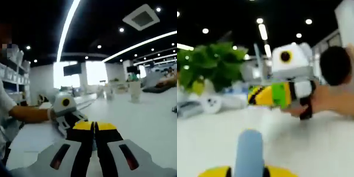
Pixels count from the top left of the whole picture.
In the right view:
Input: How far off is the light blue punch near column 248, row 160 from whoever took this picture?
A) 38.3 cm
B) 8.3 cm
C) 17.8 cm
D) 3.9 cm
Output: B)
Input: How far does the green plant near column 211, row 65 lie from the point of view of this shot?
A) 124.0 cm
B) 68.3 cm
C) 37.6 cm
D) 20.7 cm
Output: C)
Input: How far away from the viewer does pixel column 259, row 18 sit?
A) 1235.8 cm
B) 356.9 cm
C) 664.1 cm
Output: B)
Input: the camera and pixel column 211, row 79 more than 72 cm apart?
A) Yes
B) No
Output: B)
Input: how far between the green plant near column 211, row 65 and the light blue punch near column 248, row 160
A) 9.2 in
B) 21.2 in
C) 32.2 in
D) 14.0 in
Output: D)
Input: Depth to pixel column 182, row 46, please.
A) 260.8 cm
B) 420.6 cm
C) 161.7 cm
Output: B)
